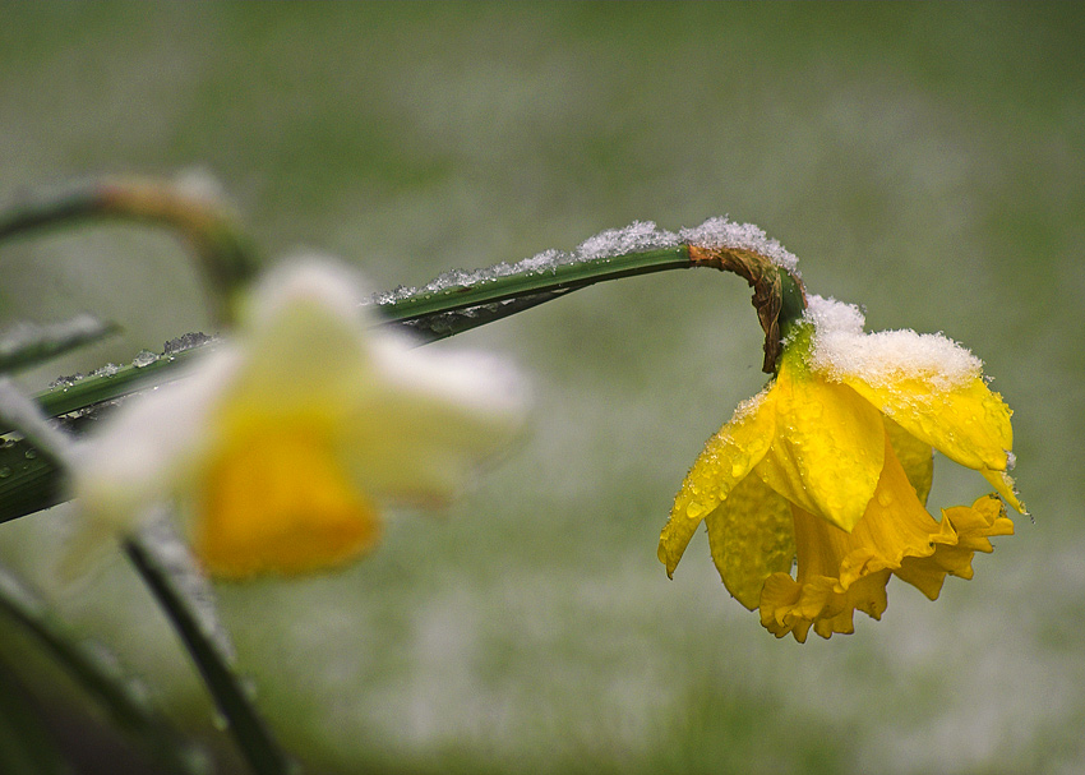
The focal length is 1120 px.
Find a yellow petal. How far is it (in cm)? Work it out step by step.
Pixel: (718, 473)
Edges: (660, 561), (772, 388)
Size in the image = √((772 − 660)² + (561 − 388)²) = 206 px
Physical size ≈ 4.3 cm
Distance = focal length × physical size ÷ size in the image = 1120 × 4.3 ÷ 206 = 23.4 cm
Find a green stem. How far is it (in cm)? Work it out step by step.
Pixel: (534, 284)
Edges: (381, 312), (687, 253)
Size in the image = √((687 − 381)² + (312 − 253)²) = 312 px
Physical size ≈ 6.1 cm
Distance = focal length × physical size ÷ size in the image = 1120 × 6.1 ÷ 312 = 21.9 cm
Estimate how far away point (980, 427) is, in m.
0.23
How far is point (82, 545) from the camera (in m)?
0.14
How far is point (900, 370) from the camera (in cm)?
23.4
